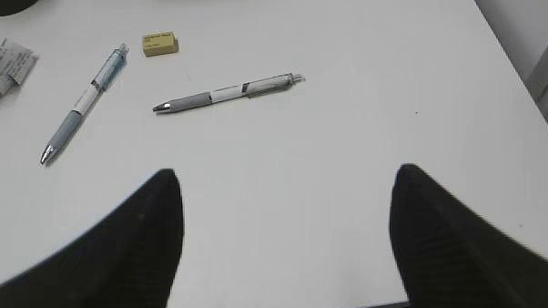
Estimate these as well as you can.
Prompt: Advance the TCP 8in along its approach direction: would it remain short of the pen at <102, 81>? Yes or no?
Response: yes

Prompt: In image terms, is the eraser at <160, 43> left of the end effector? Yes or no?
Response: yes

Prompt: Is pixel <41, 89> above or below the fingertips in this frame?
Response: above

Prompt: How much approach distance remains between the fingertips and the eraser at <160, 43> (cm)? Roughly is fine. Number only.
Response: 35

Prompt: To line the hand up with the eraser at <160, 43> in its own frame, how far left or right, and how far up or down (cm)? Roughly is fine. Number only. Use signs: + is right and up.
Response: (-13, -6)

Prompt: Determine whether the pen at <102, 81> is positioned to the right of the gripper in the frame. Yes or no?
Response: no

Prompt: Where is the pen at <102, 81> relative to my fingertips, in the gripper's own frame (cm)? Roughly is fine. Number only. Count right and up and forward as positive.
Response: (-17, -8, 31)

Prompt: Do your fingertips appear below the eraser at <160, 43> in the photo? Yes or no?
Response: yes

